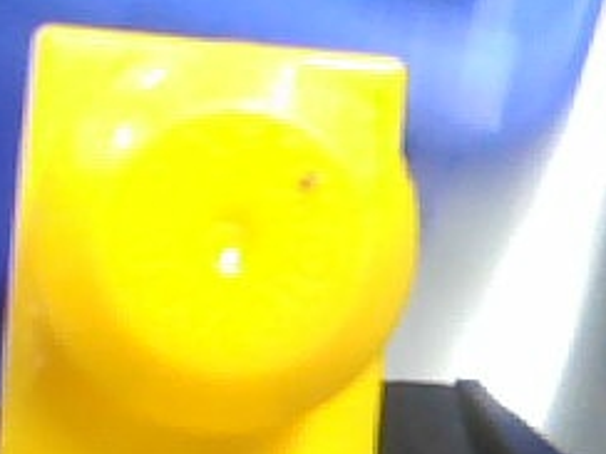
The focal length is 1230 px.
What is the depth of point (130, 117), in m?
0.09
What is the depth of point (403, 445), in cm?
10.4
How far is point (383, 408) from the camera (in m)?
0.10
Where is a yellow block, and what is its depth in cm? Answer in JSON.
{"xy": [212, 249], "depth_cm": 8.2}
